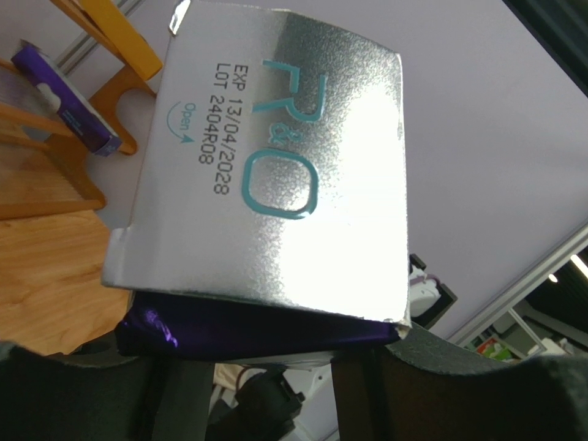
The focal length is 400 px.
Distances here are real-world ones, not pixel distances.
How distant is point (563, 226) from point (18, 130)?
44.98 inches

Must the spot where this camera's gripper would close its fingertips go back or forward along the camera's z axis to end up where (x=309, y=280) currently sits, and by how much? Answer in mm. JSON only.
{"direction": "back", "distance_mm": 60}

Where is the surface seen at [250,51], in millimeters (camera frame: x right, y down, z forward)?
(-12, -45, 105)

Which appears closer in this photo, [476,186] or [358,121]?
[358,121]

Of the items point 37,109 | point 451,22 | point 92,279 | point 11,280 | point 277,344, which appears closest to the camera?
point 277,344

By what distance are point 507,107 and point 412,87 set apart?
7.92 inches

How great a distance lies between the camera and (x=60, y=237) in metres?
0.644

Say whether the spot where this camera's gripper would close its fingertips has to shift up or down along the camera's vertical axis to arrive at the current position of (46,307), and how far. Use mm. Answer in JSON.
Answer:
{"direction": "down", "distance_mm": 93}

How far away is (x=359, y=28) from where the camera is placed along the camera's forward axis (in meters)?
0.848

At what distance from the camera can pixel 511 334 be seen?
14.700 ft

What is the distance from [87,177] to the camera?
85.3 centimetres

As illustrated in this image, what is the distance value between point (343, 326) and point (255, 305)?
0.81 inches

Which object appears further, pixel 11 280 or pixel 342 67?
pixel 11 280

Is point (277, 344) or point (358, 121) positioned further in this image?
point (358, 121)

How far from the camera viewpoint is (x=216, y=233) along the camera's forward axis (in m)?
0.090

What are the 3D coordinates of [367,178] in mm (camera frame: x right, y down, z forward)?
(18, -11, 102)

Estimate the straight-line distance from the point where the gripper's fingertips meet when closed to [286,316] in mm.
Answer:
59

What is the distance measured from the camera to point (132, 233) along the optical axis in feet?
0.292

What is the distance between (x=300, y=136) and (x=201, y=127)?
0.025 m

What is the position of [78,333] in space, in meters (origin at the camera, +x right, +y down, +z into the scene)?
(-0.291, 0.152, 0.519)

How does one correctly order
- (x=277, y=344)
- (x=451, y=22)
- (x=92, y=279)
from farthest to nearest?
(x=451, y=22) > (x=92, y=279) > (x=277, y=344)

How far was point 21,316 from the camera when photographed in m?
0.456

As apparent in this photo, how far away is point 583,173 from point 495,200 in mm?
187

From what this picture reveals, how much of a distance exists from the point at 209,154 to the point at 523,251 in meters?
0.921

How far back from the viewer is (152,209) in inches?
3.58

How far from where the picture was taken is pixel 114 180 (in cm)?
87.5

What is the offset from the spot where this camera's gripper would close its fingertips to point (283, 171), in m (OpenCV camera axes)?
(0.005, -0.032, -0.052)
